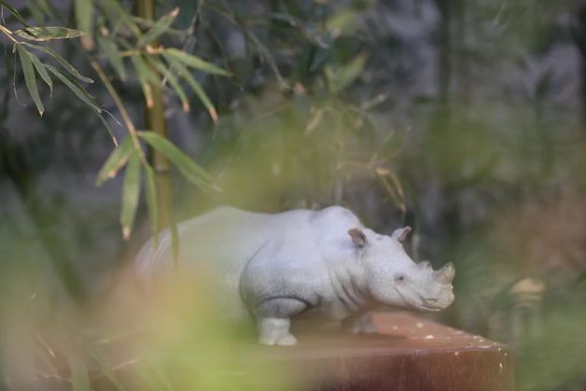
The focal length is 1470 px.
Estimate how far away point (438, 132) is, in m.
2.678
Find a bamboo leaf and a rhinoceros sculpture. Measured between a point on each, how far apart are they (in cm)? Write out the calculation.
Bamboo leaf: at (130, 195), depth ≈ 208.6 cm
Rhinoceros sculpture: at (299, 268), depth ≈ 198.9 cm
Gap across the image ≈ 26.0 cm
Depth gap = 208.6 - 198.9 = 9.7 cm
Straight-line distance = √(gap across the image² + depth gap²) = √(26.0² + 9.7²) = 27.8 cm
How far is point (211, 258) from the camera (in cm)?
206.2
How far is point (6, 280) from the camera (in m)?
2.037
